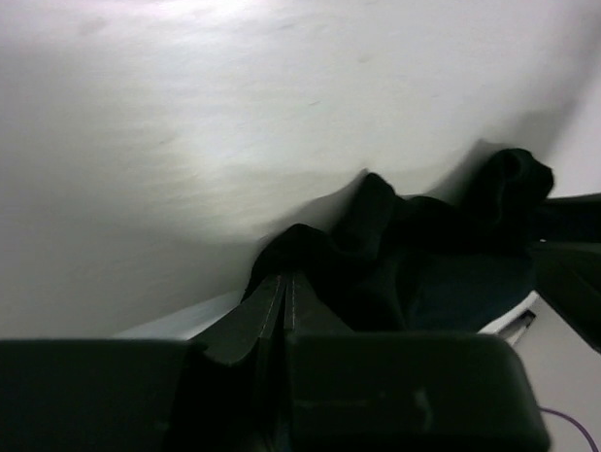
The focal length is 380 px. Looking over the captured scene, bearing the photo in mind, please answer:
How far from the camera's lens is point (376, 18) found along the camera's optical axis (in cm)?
11.2

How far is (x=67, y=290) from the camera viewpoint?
0.326ft

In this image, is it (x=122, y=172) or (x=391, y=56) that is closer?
(x=122, y=172)

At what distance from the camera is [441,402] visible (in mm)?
30

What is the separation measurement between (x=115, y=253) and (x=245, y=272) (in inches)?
1.89

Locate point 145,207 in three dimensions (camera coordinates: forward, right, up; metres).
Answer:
(0.100, -0.041, 0.005)

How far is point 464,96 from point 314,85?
0.086 meters

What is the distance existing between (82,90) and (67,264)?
44 millimetres

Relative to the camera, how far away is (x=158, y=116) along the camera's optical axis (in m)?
0.089

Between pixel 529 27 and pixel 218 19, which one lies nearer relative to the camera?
pixel 218 19

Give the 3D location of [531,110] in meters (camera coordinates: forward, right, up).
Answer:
(0.214, 0.131, 0.065)

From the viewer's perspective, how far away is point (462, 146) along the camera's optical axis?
0.188 metres

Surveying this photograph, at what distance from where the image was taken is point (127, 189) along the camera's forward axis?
0.311 ft

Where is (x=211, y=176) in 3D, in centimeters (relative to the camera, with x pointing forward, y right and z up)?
(10.8, -2.5, 1.4)

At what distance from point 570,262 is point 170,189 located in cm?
22.9

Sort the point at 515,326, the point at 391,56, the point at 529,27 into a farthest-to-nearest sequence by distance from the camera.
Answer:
the point at 515,326
the point at 529,27
the point at 391,56

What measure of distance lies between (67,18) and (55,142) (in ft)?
0.079

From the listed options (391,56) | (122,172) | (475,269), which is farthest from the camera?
(475,269)

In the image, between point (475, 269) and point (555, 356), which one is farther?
point (555, 356)

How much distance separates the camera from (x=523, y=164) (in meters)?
0.222

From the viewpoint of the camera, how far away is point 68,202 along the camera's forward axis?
88 millimetres

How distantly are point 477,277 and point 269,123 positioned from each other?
0.504 ft

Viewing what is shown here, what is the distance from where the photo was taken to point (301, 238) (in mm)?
142
